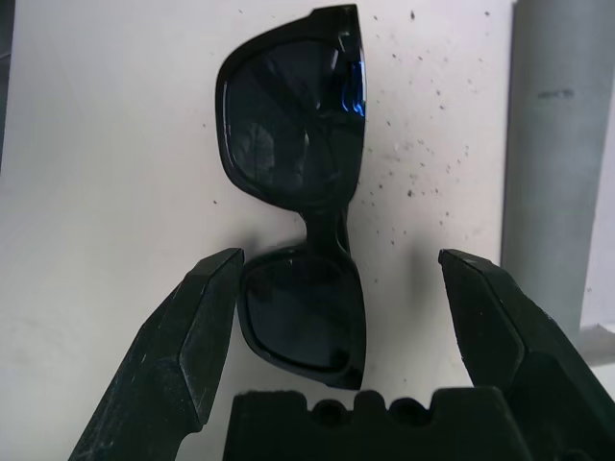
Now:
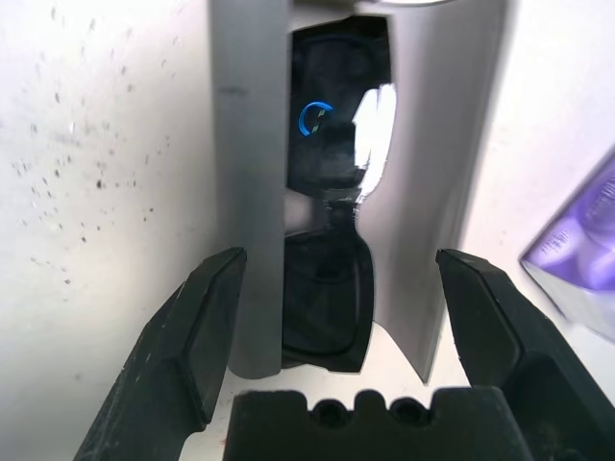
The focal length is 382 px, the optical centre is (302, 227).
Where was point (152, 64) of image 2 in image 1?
[470, 91]
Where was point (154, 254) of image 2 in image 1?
hidden
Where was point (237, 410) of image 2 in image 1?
on the gripper
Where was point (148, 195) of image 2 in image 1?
[454, 204]
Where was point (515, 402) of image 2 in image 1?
on the gripper
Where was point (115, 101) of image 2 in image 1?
[439, 125]
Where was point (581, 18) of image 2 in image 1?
out of view
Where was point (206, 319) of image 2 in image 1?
on the gripper
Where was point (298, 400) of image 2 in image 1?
on the gripper
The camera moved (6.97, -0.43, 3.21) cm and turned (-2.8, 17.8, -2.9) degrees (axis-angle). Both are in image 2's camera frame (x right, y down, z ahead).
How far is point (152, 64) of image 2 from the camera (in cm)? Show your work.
In image 1: (470, 91)
Lens distortion: small
With the camera's turn undone = (470, 91) rotated by (2.8, -17.8, 2.9) degrees = (350, 87)
Shift in x = 350 - 152 = 198 px
Pixels from centre = 350 - 302 = 48 px
Depth = (focal length * move right - pixels from centre * move ahead) / shift = (382 * 6.97 - 48 * 3.21) / 198 = (2662.54 - 154.08) / 198 = 2508.46 / 198 = 12.7 cm
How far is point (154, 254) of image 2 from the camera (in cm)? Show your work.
In image 1: hidden, so can't triangulate
Depth by eye ~ 15.0 cm
